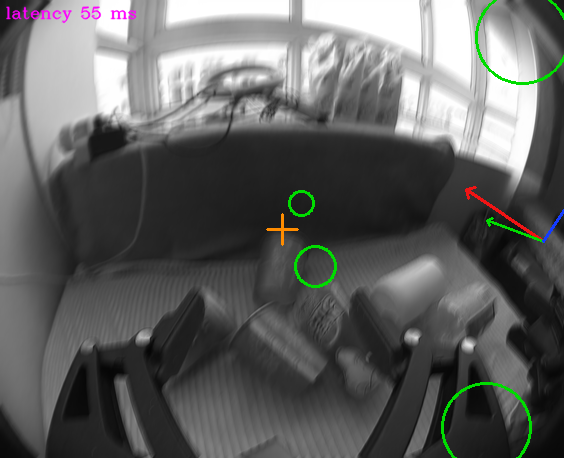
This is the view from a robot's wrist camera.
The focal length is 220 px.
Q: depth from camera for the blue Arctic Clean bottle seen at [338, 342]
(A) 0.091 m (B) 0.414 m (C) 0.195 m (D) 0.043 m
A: (C)
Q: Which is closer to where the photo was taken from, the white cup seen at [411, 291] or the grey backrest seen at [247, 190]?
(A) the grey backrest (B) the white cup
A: (B)
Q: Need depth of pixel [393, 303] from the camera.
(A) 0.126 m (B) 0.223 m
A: (B)
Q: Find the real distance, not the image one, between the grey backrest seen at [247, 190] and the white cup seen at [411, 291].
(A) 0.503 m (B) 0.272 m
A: (B)
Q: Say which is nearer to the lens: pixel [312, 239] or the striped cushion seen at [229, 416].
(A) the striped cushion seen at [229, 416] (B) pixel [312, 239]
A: (A)
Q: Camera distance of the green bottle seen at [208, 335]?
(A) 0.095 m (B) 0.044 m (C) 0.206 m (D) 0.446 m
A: (C)
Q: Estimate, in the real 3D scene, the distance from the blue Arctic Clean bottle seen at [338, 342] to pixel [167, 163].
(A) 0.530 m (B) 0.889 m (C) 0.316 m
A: (C)
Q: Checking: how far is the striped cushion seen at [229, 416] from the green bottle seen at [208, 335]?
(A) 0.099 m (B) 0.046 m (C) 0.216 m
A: (A)
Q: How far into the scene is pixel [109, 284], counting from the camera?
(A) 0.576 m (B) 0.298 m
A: (B)
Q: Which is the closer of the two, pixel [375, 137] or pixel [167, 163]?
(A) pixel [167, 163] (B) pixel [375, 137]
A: (A)
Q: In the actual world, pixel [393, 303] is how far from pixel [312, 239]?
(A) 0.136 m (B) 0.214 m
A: (B)
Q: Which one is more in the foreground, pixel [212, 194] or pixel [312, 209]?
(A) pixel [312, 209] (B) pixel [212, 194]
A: (B)
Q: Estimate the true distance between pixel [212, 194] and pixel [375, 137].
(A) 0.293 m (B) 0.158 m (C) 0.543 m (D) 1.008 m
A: (A)
